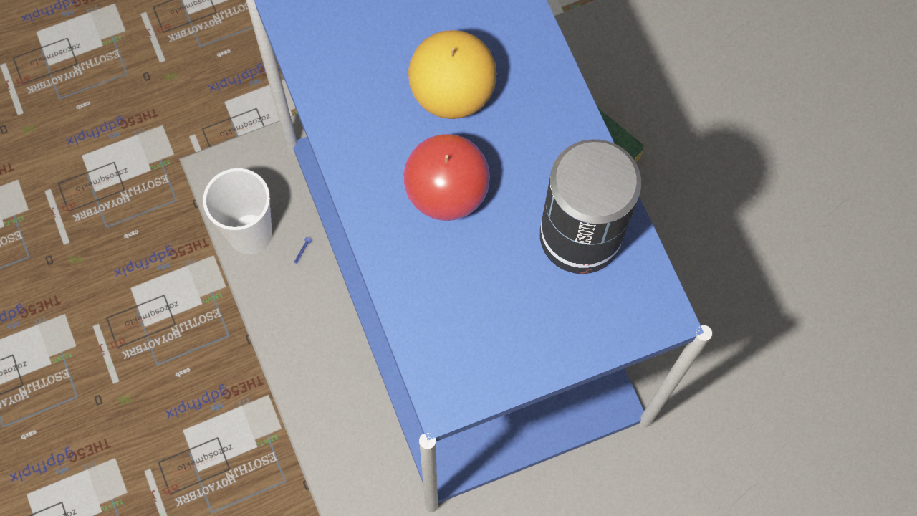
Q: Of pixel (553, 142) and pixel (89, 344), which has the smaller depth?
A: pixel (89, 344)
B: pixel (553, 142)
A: B
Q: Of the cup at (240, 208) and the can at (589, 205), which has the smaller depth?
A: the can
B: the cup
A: A
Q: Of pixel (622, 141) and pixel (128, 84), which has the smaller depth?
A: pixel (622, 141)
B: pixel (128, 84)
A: A
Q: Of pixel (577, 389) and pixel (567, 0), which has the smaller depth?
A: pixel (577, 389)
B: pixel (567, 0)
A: A
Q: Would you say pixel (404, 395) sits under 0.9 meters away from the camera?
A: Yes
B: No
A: B
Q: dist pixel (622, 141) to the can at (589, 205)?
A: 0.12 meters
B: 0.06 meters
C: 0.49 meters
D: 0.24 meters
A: C
